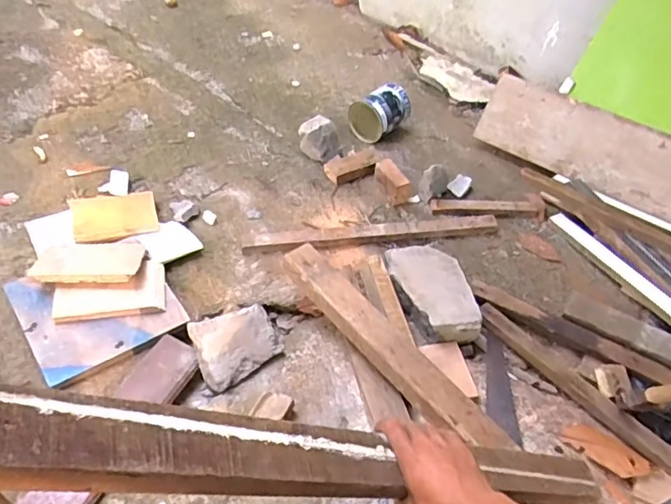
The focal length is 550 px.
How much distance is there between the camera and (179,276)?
1.096m

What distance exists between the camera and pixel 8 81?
155.8 centimetres

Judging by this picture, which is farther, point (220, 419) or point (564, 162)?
point (564, 162)

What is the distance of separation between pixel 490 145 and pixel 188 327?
87.3cm

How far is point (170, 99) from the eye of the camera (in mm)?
1503

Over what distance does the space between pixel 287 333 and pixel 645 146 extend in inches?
34.51

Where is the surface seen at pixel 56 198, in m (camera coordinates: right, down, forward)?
(-0.608, -0.117, 1.209)

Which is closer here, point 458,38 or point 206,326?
point 206,326

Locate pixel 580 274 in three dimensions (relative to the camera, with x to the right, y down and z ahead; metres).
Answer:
(0.515, 0.047, 1.167)

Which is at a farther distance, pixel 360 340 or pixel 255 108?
pixel 255 108

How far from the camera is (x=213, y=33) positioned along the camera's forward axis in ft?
5.669

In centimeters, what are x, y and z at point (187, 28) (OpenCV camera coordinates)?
(-46.6, -70.6, 175.0)

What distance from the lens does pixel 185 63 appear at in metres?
1.613

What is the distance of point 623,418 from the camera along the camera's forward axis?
90.8 cm

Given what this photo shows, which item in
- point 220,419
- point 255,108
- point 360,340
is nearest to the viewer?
point 220,419

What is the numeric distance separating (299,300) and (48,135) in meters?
0.801

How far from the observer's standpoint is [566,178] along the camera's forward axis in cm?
127.5

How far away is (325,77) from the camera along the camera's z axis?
5.270 ft

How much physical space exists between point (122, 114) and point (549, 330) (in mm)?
1152

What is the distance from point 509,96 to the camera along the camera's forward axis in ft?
4.410

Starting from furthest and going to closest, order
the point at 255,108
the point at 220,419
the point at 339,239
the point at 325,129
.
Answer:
1. the point at 255,108
2. the point at 325,129
3. the point at 339,239
4. the point at 220,419

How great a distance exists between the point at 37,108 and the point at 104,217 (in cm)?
54.5

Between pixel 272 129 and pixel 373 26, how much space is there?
24.70 inches
